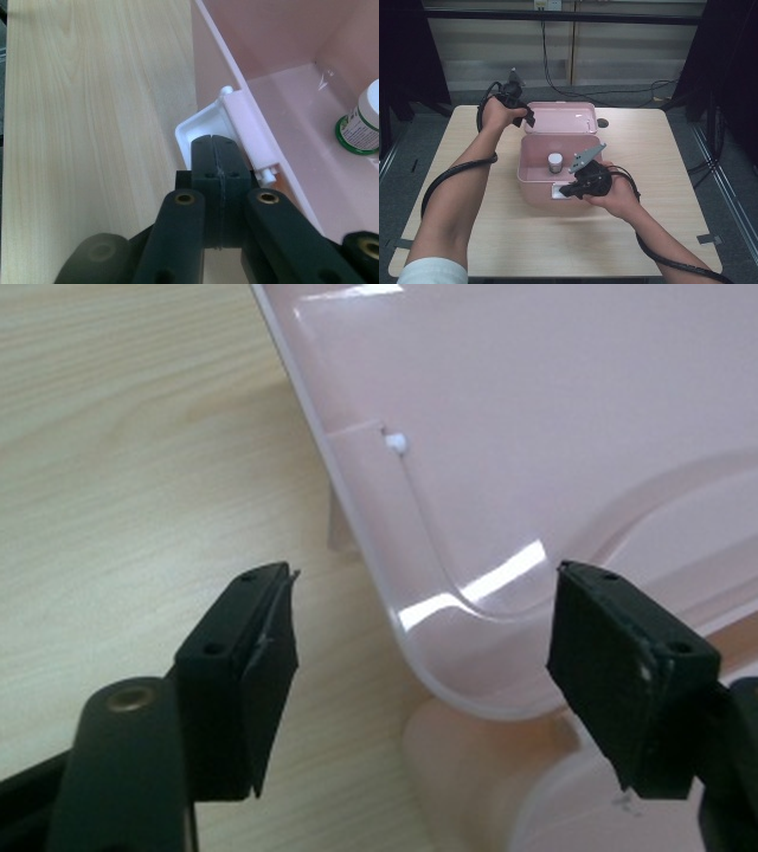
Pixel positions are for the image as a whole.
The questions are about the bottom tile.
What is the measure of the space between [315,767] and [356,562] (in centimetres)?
9.3

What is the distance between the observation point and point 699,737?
0.231 feet

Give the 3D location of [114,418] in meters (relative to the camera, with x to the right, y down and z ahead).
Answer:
(-0.115, -0.065, 0.222)

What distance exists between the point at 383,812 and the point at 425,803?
0.02 m

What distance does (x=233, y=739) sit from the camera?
72 millimetres

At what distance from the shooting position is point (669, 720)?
0.07m

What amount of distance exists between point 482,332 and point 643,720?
15.6cm

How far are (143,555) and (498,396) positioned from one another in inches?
6.21

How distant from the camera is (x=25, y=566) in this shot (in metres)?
0.21

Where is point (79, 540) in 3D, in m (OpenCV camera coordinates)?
(-0.126, -0.011, 0.213)

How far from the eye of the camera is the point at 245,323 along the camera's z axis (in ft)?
0.78

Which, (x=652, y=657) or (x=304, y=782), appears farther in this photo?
(x=304, y=782)

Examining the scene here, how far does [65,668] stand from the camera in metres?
0.21

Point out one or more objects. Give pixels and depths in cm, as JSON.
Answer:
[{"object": "lid", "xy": [604, 427], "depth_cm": 19.1}]

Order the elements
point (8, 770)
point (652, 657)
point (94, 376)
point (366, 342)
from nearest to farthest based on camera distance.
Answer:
point (652, 657)
point (366, 342)
point (8, 770)
point (94, 376)

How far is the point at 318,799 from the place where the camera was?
222 millimetres

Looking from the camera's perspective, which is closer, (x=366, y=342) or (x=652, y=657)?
(x=652, y=657)

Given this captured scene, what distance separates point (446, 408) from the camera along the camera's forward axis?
0.18 m
